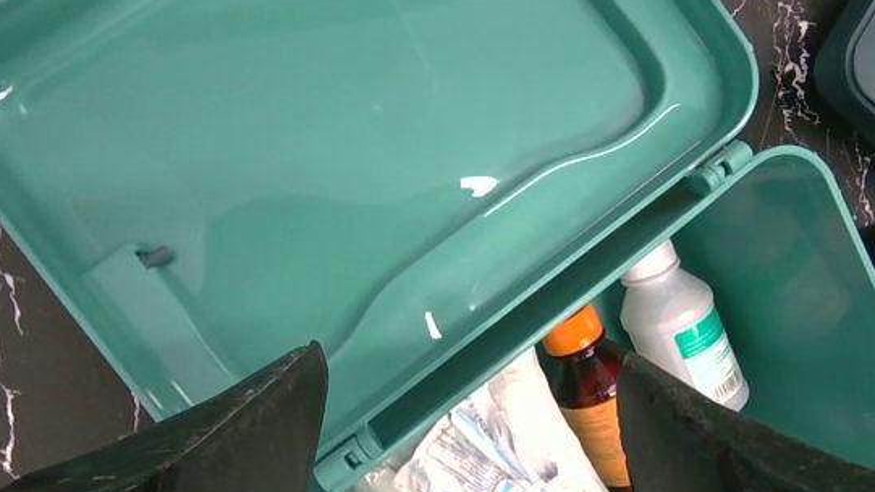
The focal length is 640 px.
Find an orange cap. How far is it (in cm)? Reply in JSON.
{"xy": [581, 329], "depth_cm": 28.9}
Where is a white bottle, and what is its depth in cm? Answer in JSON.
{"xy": [672, 321], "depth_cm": 29.8}
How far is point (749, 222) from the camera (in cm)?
26.8
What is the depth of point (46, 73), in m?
0.19
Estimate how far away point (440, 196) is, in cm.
21.0
